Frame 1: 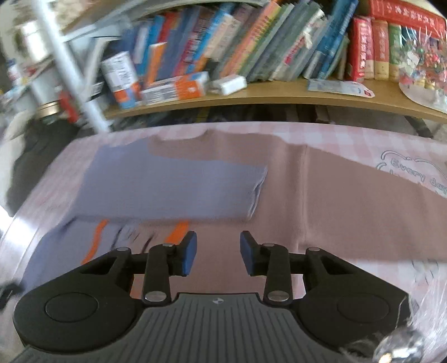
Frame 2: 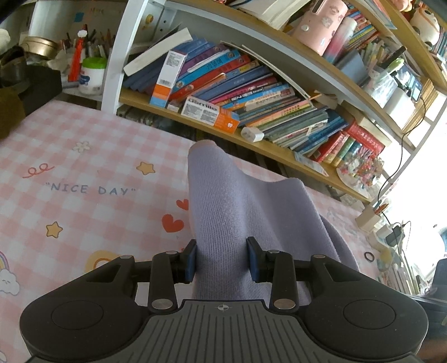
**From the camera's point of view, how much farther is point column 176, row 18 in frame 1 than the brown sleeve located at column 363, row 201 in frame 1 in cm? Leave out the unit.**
11.6

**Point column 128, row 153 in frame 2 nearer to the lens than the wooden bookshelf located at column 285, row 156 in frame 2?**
Yes.

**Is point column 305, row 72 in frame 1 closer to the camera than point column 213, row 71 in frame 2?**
Yes.

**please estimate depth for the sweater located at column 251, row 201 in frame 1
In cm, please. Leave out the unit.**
23.3

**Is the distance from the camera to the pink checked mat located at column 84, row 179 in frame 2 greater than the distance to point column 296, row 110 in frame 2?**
No.

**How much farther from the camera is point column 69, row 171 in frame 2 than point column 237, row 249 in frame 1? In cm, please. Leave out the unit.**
7.3

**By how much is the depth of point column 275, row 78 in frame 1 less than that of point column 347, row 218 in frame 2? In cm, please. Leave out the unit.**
20.9

